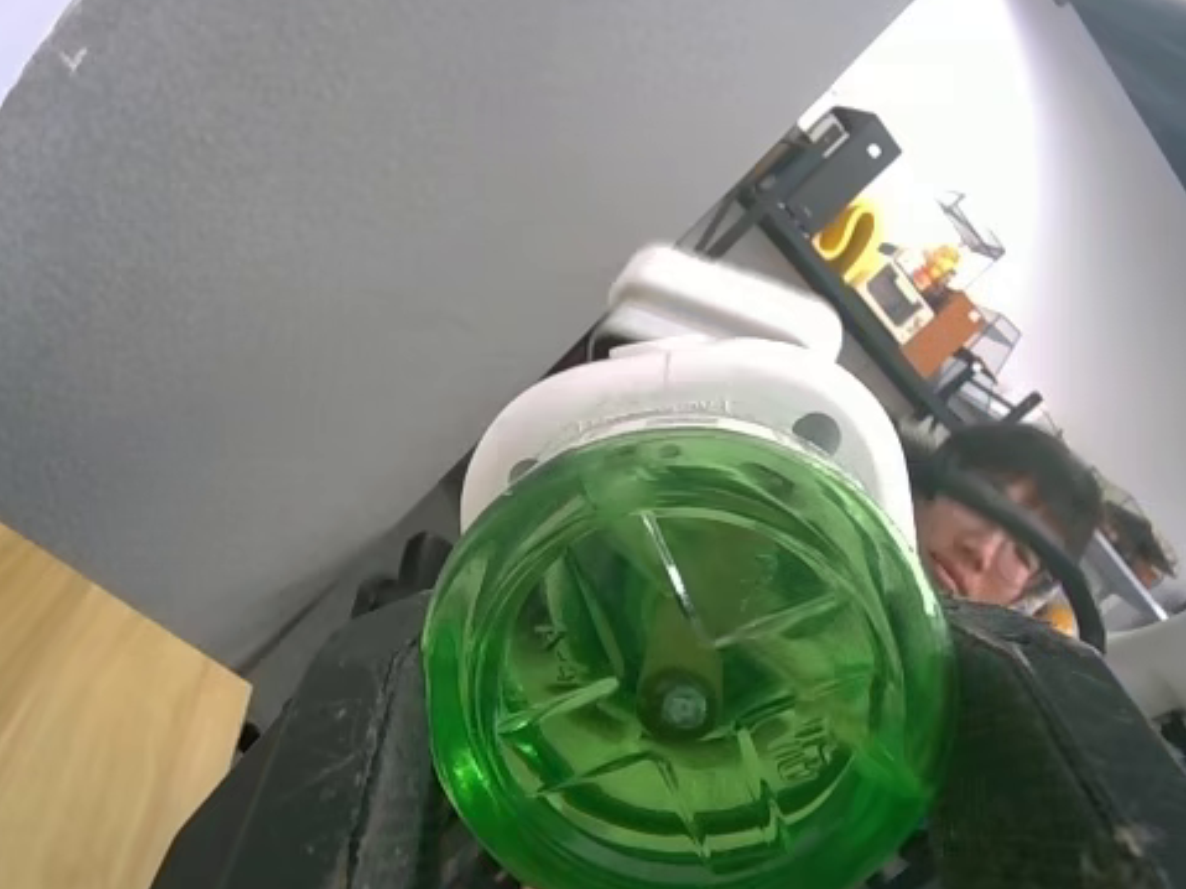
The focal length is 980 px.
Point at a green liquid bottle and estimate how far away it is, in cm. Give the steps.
Position in the image: (687, 650)
Edge pixels: (427, 682), (947, 682)
Size in pixels = 947 - 427 = 520 px
True size ≈ 4.4 cm
Depth = focal length · true size / size in pixels = 980 · 4.4 / 520 = 8.3 cm
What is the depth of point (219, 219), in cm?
67.8
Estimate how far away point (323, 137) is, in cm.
66.6
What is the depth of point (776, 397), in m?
0.137
